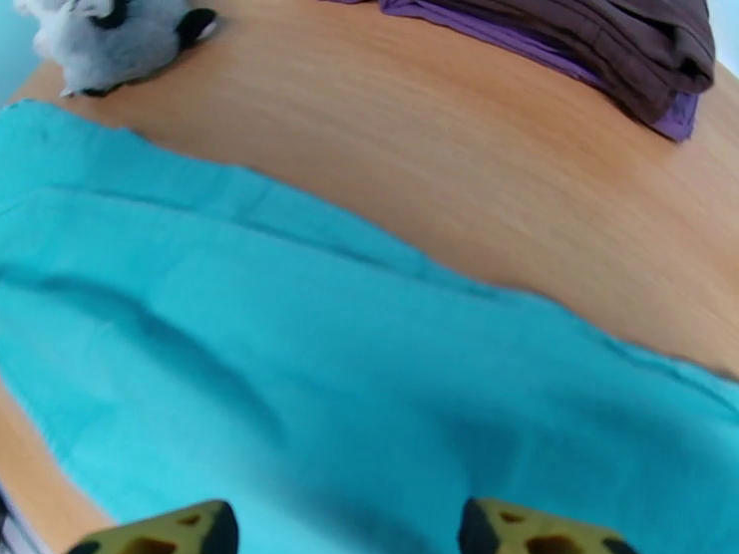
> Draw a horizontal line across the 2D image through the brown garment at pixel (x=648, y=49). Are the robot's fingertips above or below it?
Below.
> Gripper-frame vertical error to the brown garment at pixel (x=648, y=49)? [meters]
0.147 m up.
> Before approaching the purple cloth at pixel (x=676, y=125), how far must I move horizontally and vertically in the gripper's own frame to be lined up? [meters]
0.218 m right; 0.111 m up.
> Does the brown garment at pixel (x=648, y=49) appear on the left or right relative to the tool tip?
Right.
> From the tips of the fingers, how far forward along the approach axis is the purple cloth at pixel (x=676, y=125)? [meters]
Roughly 0.169 m.
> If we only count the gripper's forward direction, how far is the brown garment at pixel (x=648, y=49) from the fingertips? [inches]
Roughly 5.3 in.
